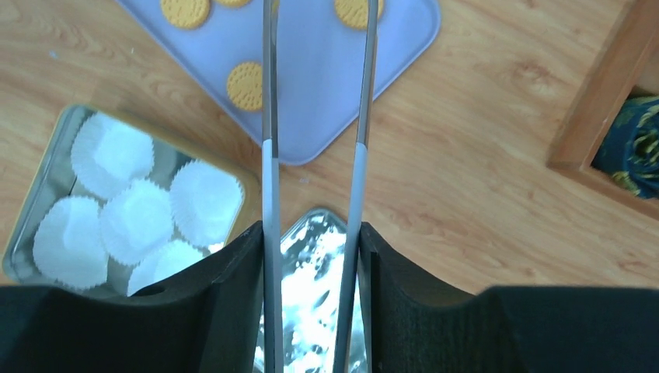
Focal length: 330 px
Relative to the camera, the spot at [632, 178] sits at a depth of 0.28 metres.
distance from the spot at [308, 266] to the spot at [333, 39] is roughly 0.24 metres
The spot at [333, 39] appears at a camera distance of 0.33 metres.
In the real scene, the spot at [497, 207] and the spot at [461, 81] are separated by 0.14 metres, point to point.
The spot at [227, 353] lies at a distance from the spot at [632, 178] of about 0.35 metres.
Measured from the camera, the spot at [308, 266] is 0.36 metres away.
In terms of distance to the camera, between the spot at [342, 69] and the spot at [227, 353] the larger belongs to the spot at [342, 69].
The distance between the lens and the spot at [497, 207] is 0.35 metres.
